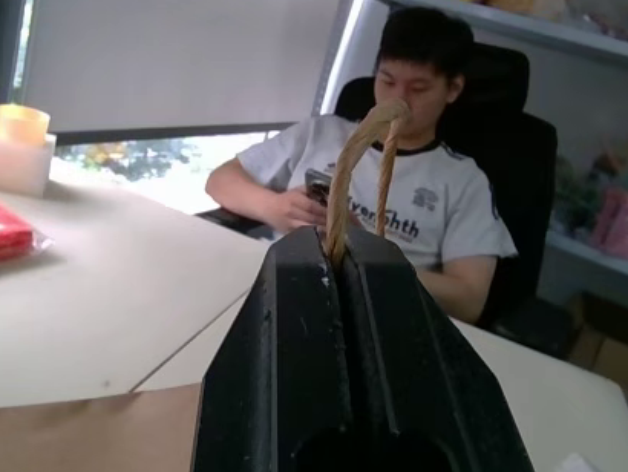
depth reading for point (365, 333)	0.068 m.
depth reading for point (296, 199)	1.067 m.
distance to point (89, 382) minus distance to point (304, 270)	0.335 m.
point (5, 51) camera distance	0.967 m.
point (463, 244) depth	1.197 m.
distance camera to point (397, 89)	1.107 m.
